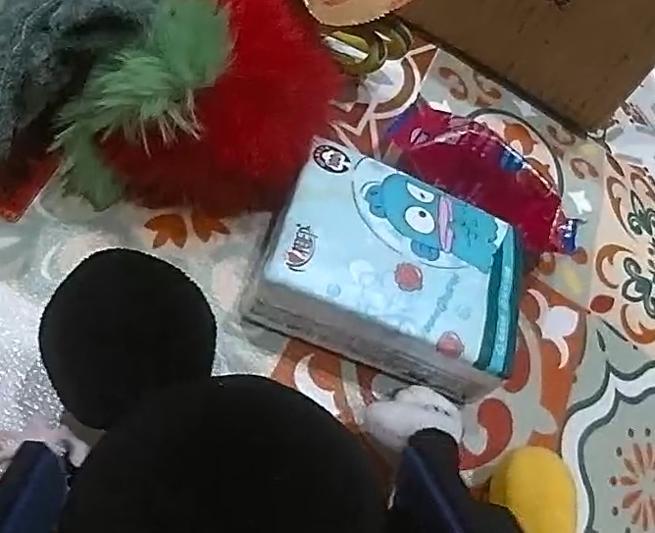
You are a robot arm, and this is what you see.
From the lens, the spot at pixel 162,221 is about 17 centimetres away.
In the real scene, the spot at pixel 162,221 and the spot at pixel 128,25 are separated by 6 centimetres, point to point.
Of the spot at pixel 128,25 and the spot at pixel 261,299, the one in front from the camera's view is the spot at pixel 128,25.
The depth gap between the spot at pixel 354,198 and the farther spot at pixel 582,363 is 4 centimetres.
